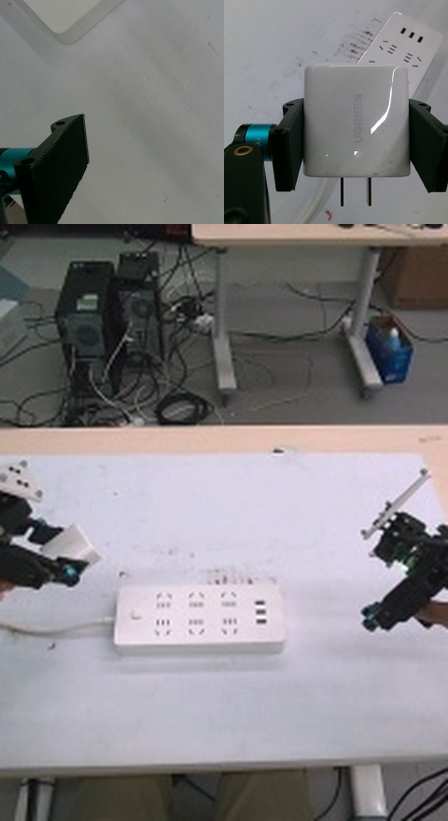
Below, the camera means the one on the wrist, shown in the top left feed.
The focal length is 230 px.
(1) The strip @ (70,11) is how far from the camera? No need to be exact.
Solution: 19 cm
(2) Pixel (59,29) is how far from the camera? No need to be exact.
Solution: 19 cm
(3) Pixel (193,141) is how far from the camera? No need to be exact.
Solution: 21 cm
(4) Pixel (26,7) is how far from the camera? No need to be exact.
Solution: 22 cm
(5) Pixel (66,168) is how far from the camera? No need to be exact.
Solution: 9 cm
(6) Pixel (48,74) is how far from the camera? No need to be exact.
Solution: 22 cm
